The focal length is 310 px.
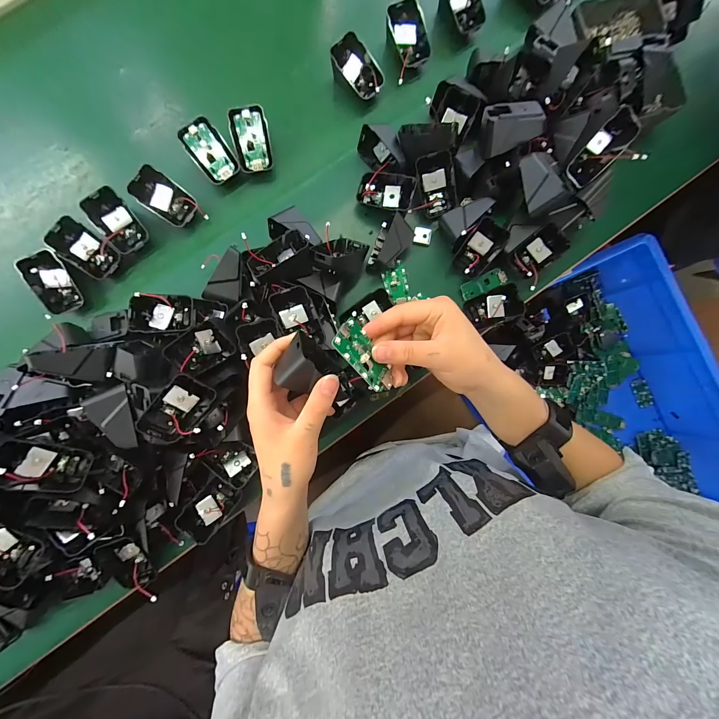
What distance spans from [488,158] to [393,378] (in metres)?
0.31

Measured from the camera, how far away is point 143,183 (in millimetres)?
371

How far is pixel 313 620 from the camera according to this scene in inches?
8.45

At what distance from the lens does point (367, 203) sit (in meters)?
0.40

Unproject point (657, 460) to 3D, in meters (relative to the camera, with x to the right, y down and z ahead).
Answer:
(0.638, 0.216, 0.664)

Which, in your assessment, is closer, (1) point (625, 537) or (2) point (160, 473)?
(1) point (625, 537)

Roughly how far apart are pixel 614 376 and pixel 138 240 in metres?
0.91

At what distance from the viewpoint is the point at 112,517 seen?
13.25 inches

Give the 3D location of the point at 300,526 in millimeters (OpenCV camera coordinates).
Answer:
(-57, 161, 299)

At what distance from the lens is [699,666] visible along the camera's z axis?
13.2cm

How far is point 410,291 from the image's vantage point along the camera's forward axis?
0.41 m

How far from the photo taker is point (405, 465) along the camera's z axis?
0.39m

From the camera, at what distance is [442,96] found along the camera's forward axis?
0.38 metres

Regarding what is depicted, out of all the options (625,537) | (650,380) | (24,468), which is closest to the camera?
(625,537)

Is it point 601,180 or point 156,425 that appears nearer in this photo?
point 156,425

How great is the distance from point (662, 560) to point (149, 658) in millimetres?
631

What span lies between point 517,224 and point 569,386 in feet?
1.29

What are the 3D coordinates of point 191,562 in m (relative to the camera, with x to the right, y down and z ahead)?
(-0.274, 0.330, 0.504)

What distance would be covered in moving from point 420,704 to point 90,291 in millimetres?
502

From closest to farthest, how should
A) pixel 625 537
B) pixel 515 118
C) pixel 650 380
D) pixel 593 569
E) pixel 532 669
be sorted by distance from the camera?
pixel 532 669 → pixel 593 569 → pixel 625 537 → pixel 515 118 → pixel 650 380

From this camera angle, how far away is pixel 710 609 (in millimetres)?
150

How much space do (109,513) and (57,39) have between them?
2.070ft

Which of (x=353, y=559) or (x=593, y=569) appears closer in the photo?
(x=593, y=569)
